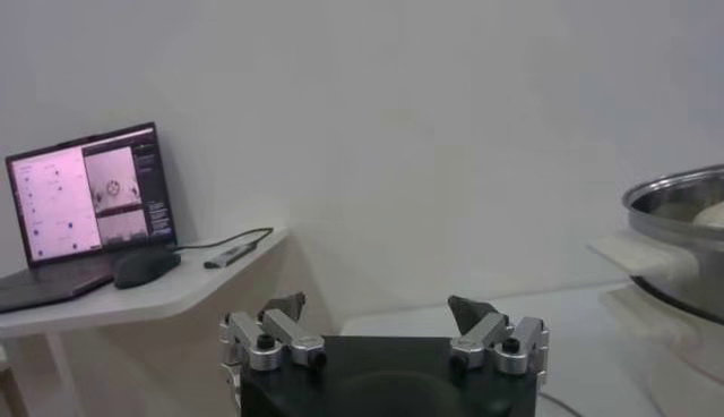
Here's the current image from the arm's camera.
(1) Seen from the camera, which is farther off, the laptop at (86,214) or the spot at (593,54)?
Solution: the laptop at (86,214)
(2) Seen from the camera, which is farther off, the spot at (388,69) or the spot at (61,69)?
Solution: the spot at (61,69)
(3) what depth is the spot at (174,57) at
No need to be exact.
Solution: 730 mm
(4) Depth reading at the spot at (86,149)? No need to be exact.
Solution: 771 mm
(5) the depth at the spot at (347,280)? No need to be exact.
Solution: 744 mm
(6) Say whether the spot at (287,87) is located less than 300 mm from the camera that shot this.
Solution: nope
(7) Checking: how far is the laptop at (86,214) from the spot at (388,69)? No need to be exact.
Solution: 693 mm
